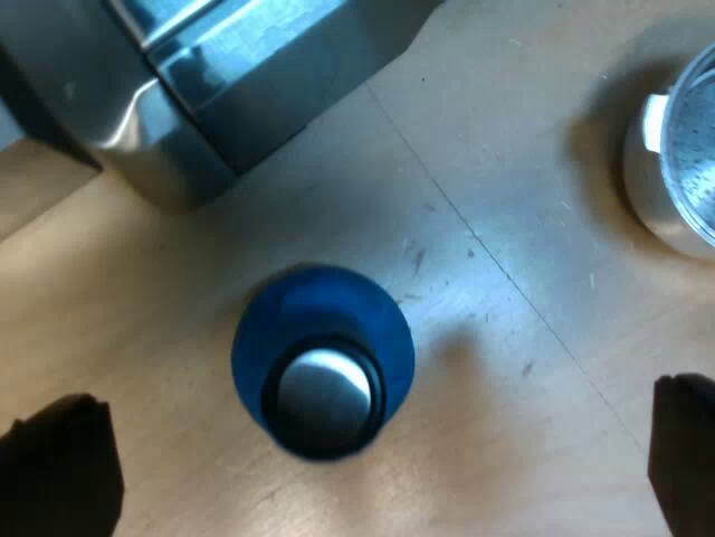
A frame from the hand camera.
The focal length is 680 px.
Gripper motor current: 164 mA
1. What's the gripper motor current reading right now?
The gripper motor current is 164 mA.
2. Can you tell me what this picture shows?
It's a view down onto a pale, scuffed surface with a round blue object between two dark gripper fingers and shiny metal items near the edges.
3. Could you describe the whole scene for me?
A pale, wood-toned surface with scuffs and a thin dark line running across it fills most of the view. A blue object with a black ring and a silvery top stands near the middle, with a shiny metal structure at the upper left and a round metal container at the right edge. Dark gripper fingers reach in from the two lower corners.
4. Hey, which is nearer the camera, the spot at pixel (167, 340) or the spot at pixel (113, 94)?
spot at pixel (113, 94)
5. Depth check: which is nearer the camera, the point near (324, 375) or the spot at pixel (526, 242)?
point near (324, 375)
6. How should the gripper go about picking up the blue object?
Centre the fingers on either side of it and close gently so it doesn't tip over.
